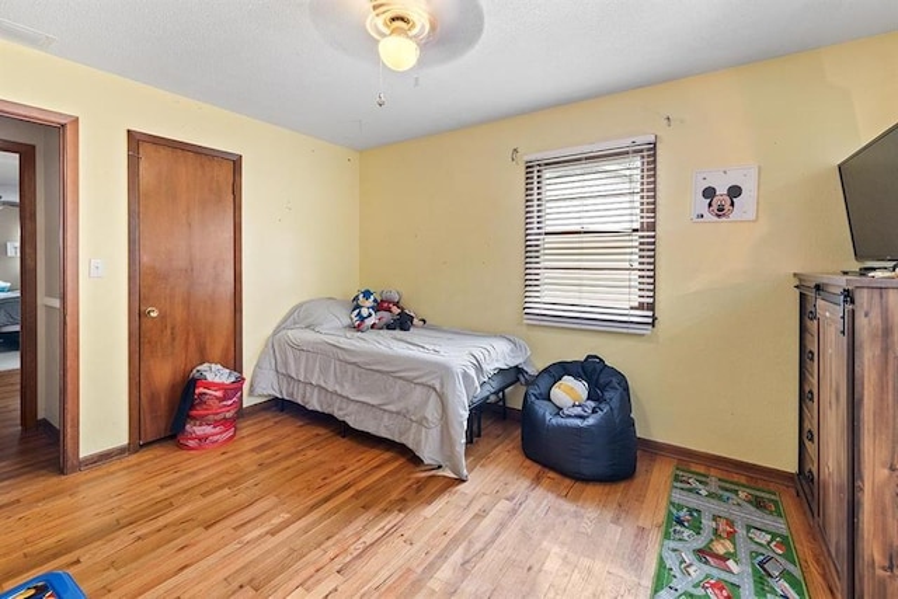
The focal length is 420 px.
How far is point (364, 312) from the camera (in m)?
3.551
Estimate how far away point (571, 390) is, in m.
2.717
